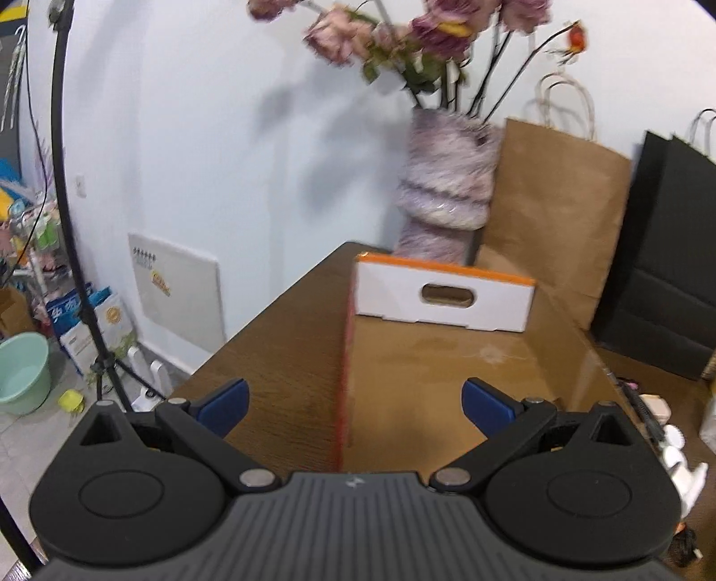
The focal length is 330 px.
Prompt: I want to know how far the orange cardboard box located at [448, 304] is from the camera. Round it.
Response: 15 inches

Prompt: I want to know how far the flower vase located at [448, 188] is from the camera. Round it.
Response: 15 inches

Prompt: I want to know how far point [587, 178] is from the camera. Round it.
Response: 14 inches

